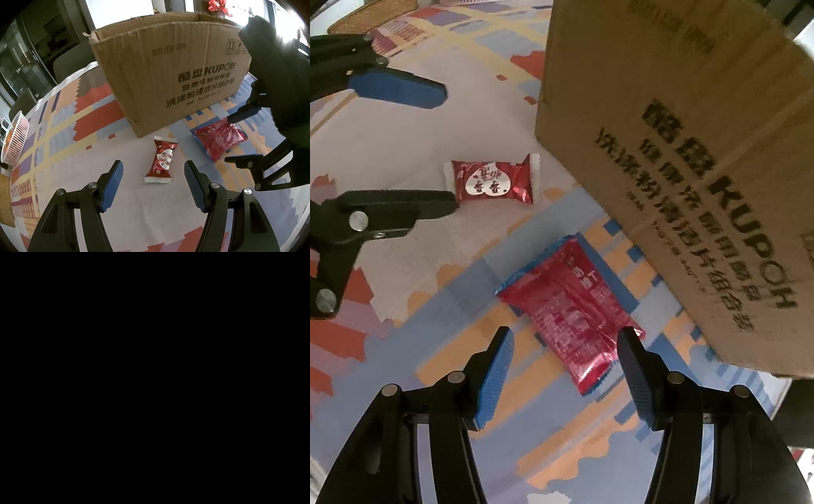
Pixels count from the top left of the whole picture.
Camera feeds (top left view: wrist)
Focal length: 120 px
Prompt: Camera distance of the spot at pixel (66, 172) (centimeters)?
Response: 17.4 centimeters

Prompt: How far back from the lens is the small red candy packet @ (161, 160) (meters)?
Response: 0.145 meters

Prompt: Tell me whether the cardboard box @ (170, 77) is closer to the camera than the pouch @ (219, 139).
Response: yes

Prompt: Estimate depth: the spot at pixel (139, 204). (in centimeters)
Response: 13.7 centimeters

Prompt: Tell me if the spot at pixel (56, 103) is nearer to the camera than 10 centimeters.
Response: no

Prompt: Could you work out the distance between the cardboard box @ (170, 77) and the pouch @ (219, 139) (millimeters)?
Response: 106 millimeters

